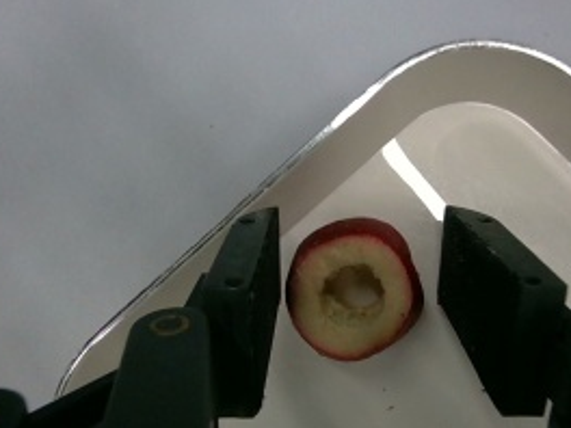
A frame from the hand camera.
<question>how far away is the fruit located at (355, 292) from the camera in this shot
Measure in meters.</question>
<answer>0.100 m.</answer>
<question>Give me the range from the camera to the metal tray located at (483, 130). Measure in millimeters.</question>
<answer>117 mm.</answer>
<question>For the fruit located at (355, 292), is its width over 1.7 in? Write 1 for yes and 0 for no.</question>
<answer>0</answer>
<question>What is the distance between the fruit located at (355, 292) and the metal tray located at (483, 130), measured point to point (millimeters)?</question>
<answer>53 mm.</answer>
